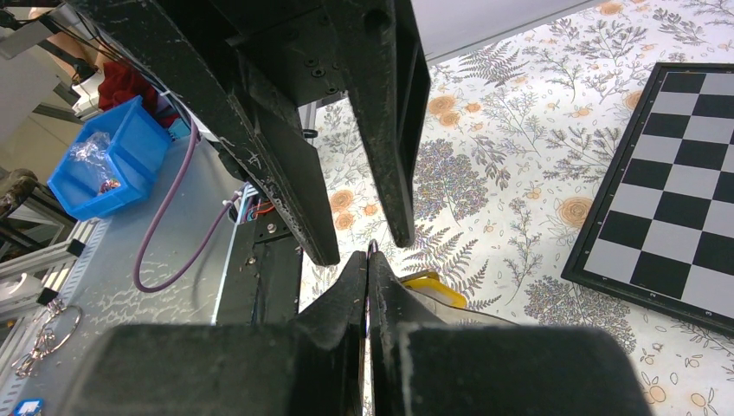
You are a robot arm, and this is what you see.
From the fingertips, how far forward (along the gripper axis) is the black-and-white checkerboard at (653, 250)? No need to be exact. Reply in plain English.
The black-and-white checkerboard at (653, 250) lies ahead of the gripper tips, along the gripper axis, by 10 centimetres.
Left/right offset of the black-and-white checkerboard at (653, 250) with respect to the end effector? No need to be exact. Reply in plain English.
The side offset from the fingertips to the black-and-white checkerboard at (653, 250) works out to 25 centimetres right.
